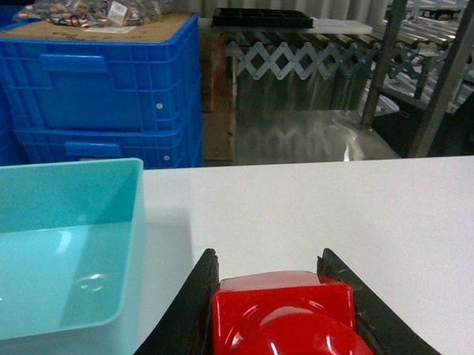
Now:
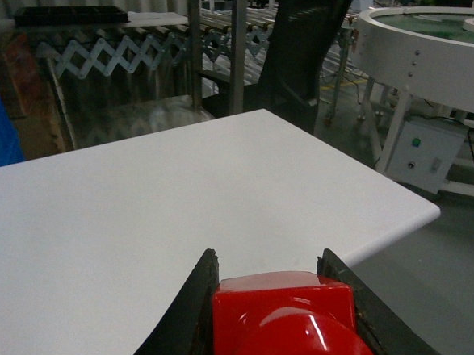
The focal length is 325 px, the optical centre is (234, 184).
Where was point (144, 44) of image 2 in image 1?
[323, 52]
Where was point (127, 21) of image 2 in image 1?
[311, 27]
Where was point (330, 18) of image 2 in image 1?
out of view
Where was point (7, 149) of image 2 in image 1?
[197, 142]
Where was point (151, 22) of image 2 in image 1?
[333, 30]
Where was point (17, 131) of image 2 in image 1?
[203, 124]
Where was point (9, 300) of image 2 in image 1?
hidden
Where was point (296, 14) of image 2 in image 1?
out of view
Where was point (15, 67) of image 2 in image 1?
[215, 64]
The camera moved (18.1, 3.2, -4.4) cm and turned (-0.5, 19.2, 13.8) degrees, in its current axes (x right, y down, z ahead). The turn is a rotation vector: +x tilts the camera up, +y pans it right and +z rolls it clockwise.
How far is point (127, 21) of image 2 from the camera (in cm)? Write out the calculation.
Match in image 1: (311, 27)
Lens distortion: small
With the camera's turn undone = (311, 27) rotated by (0.5, -19.2, -13.8) degrees = (162, 23)
Disparity in x = 162 - 127 = 35 px
Pixels from centre = 162 - 234 = -72 px
Depth = (focal length * move right - pixels from centre * move ahead) / disparity = (325 * 18.1 - (-72) * (-4.4)) / 35 = (5882.5 - 316.8) / 35 = 5565.7 / 35 = 159.0 cm
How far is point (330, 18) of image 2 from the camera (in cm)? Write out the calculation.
Match in image 1: out of view, so can't triangulate
Depth by eye ≈ 128.2 cm
